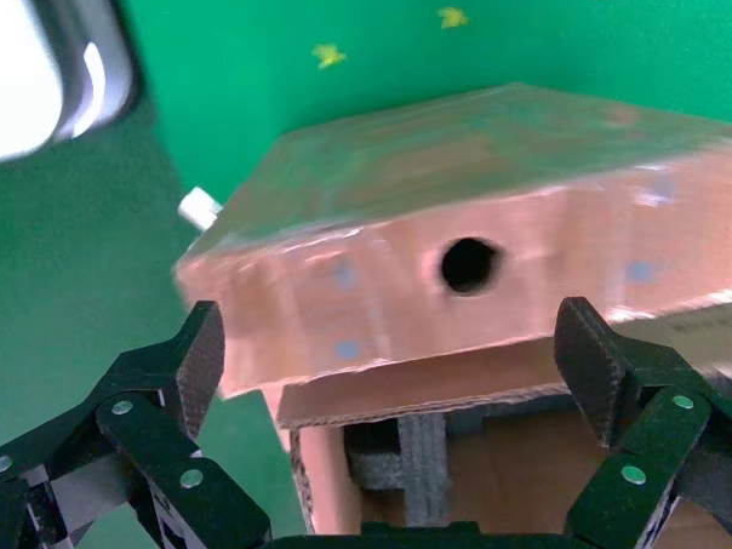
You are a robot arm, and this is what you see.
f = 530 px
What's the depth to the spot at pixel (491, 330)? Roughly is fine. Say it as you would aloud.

seventeen centimetres

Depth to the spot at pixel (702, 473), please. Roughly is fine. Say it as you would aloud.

ten centimetres

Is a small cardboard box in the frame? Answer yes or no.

yes

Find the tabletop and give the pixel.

(252, 62)

